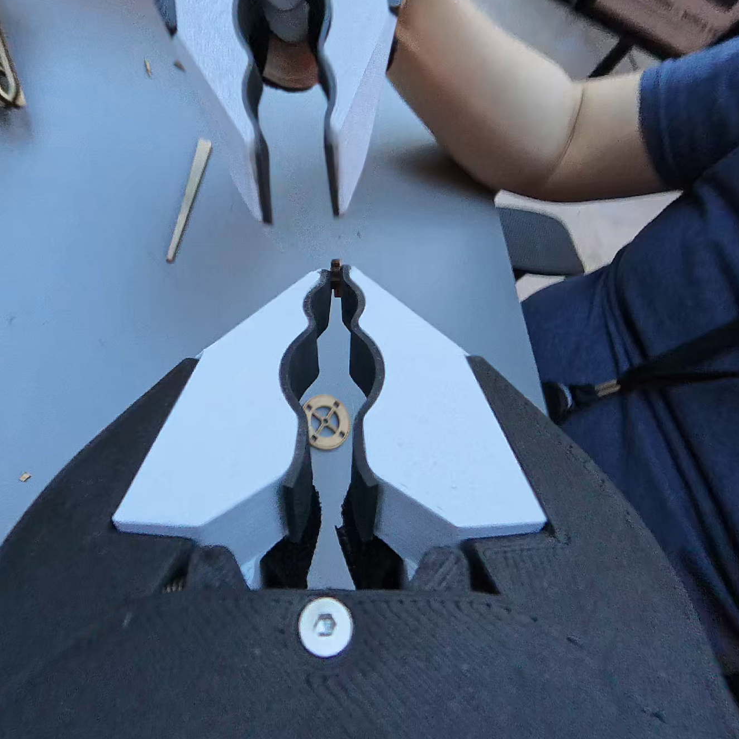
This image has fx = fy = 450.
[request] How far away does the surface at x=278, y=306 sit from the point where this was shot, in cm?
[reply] 11.0
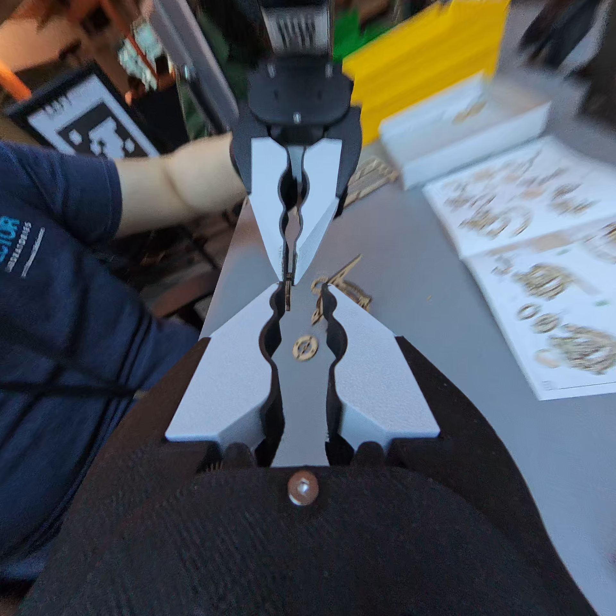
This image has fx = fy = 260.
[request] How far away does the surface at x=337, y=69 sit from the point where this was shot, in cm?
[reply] 18.0
